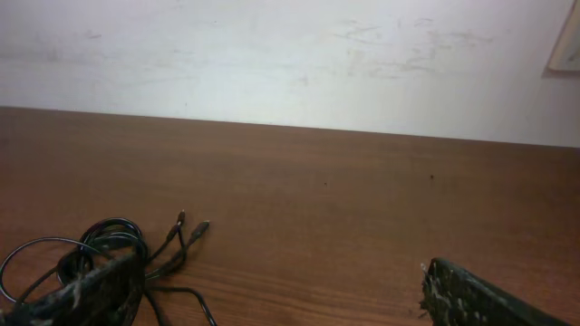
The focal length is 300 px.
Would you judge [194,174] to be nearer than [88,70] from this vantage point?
Yes

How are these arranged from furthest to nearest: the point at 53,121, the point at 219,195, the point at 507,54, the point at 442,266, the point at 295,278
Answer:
the point at 53,121
the point at 507,54
the point at 219,195
the point at 295,278
the point at 442,266

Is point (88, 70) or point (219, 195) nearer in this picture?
point (219, 195)

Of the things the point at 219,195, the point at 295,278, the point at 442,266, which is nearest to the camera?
the point at 442,266

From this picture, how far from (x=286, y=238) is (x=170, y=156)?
28.5 centimetres

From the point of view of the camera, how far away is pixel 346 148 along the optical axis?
1.795 feet

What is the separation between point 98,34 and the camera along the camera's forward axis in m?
0.61

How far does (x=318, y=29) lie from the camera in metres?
0.54

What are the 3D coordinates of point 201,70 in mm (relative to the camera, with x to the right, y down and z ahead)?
(-179, -193, 613)

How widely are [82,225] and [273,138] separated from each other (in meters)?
0.34

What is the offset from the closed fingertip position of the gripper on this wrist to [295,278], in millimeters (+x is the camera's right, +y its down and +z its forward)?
(9, 82, 200)

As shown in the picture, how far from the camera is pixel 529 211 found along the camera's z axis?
1.266 feet

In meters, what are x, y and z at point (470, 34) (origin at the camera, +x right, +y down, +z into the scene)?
(0.316, -0.220, 0.503)

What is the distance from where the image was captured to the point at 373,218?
1.226 ft

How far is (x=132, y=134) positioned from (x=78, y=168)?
140mm

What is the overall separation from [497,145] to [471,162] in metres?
0.11

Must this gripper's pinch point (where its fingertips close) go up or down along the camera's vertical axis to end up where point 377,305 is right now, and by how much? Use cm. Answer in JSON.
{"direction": "down", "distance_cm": 9.7}

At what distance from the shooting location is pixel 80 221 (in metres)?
0.37

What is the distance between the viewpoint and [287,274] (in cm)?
29.8

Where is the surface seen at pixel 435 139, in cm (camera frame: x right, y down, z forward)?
(29.6, -4.6, 58.5)

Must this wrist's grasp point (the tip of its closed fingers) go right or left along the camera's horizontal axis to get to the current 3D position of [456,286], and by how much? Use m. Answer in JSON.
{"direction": "right", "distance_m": 0.046}

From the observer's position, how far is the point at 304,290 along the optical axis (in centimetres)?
28.2

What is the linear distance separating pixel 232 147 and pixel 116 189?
8.00 inches

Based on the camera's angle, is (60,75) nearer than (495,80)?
No

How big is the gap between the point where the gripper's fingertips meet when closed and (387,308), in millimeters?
218

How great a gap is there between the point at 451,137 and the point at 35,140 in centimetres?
82.5

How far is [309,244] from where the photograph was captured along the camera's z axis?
0.33m
